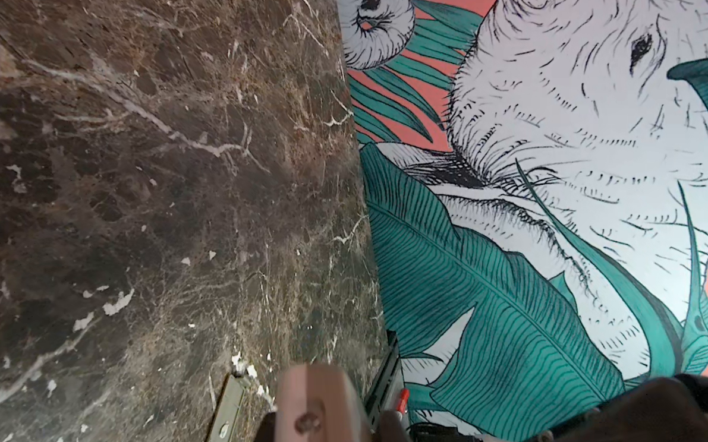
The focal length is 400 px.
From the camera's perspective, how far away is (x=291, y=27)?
1.615 ft

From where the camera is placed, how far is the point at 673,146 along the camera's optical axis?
0.664 metres

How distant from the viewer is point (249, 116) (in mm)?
371

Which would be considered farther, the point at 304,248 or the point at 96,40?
the point at 304,248

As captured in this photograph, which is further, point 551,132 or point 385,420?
point 551,132

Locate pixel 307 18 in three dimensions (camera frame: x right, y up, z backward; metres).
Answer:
(-0.068, 0.271, -0.556)

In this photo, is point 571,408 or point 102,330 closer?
point 102,330

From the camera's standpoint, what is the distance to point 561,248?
0.726m

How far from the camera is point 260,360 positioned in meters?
0.342

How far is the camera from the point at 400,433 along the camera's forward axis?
0.279ft

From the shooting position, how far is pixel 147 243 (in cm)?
23.7

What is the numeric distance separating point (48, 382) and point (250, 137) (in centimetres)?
24.2

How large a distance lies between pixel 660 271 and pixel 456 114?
1.345 feet

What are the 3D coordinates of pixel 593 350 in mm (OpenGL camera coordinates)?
(412, -207, -730)

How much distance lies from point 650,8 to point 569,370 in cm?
57.8

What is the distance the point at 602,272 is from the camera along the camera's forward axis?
713mm

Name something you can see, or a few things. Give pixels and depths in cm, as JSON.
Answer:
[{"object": "small grey battery cover", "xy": [225, 425], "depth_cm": 28.6}]

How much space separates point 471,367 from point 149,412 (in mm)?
679
